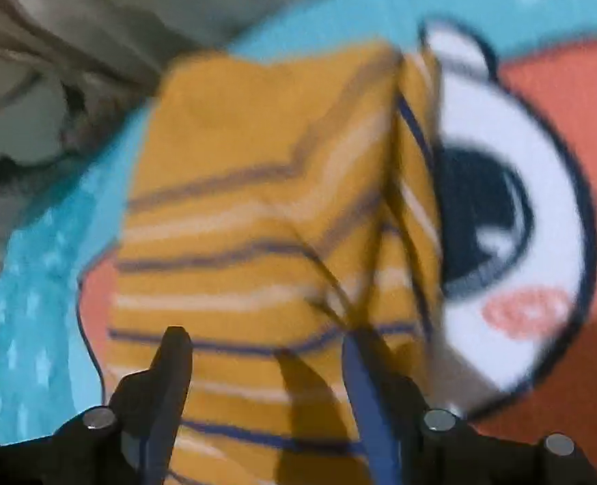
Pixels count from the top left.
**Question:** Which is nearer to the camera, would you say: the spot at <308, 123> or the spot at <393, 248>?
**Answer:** The spot at <393, 248>.

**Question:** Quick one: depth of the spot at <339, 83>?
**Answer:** 7.5 inches.

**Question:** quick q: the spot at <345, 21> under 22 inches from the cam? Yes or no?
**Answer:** Yes.

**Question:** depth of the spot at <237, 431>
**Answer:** 6.3 inches.

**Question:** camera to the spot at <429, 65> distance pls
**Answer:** 7.9 inches.

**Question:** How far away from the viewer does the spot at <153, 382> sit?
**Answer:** 3.6 inches.

